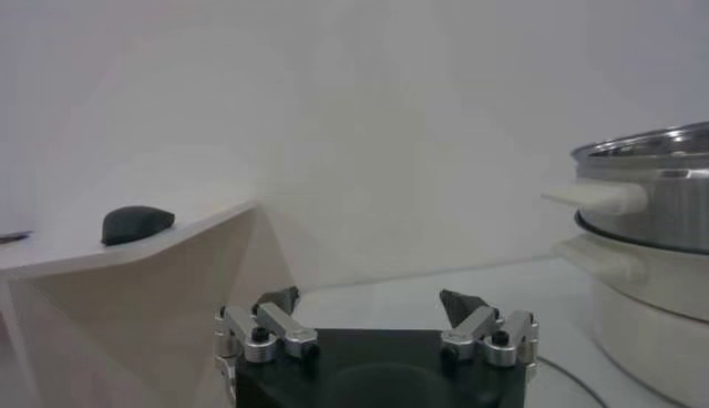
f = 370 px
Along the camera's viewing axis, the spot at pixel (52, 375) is 91 cm out.
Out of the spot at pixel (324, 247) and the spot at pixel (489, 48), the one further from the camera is the spot at pixel (324, 247).
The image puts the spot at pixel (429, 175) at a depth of 68 cm.
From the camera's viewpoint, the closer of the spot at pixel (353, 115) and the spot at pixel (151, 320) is the spot at pixel (353, 115).
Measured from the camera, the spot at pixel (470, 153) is 66 cm away.
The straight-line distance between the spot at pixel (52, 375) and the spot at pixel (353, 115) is 100 cm.
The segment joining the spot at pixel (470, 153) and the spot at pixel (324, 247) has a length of 34 cm.
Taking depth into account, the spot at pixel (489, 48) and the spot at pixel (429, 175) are 24 cm apart.
